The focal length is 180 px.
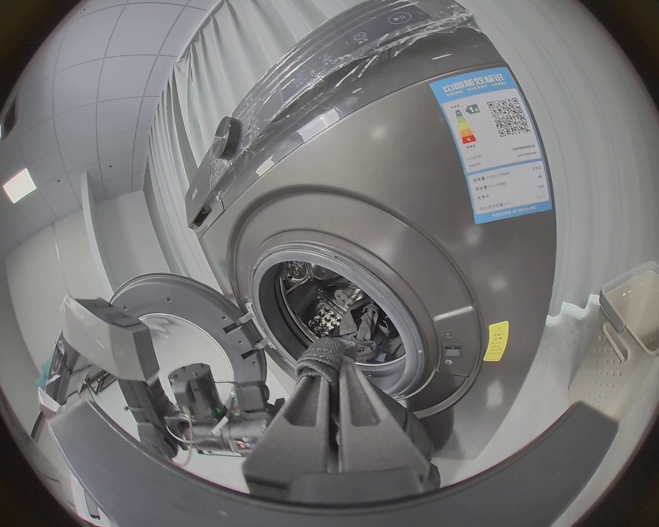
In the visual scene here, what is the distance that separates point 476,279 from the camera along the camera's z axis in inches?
4.85

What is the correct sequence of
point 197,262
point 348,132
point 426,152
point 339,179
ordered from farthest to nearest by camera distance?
point 197,262
point 339,179
point 348,132
point 426,152

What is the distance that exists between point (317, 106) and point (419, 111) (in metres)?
0.088

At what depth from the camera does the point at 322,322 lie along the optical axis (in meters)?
0.592

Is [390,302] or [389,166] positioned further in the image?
[390,302]

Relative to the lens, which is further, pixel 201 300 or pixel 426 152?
pixel 201 300

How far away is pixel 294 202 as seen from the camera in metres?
0.196

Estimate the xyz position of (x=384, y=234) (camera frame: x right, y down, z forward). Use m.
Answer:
(0.050, -0.026, 0.158)

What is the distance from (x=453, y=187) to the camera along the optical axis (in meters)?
0.108

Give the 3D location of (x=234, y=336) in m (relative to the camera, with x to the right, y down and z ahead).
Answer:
(-0.214, 0.164, 0.349)

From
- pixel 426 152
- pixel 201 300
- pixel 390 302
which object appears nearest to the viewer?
pixel 426 152

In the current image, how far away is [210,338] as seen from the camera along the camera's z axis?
0.333 metres

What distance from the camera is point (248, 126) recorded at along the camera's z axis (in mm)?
171

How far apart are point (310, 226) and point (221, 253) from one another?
249 mm

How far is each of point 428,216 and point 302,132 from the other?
13.9 cm

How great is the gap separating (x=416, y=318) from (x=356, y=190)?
0.146m

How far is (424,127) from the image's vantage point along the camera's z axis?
0.100 metres

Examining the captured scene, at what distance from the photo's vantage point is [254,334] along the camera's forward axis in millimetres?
383

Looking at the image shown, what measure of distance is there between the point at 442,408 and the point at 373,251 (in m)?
0.268

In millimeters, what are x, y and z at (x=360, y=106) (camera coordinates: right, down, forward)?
(24, -126, 113)

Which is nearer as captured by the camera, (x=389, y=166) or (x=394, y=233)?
(x=389, y=166)

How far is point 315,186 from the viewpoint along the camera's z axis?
0.168m

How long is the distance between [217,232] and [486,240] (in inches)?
15.68
